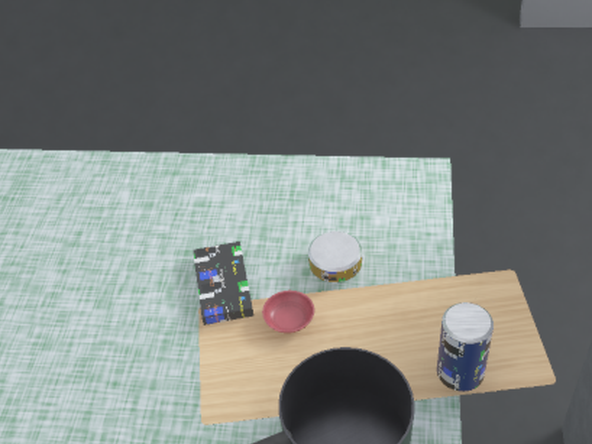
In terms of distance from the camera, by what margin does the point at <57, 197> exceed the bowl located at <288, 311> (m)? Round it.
The point at <57, 197> is 0.2m farther back.
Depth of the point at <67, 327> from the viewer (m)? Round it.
It's 1.2m away.
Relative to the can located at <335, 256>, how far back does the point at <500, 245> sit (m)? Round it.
Depth difference is 1.3m.
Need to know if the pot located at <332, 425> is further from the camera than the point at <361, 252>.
no
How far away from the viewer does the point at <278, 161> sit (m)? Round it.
About 1.5m.
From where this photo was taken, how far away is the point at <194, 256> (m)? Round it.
Close to 1.3m.
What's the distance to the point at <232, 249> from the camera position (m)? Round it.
Looks like 1.3m.
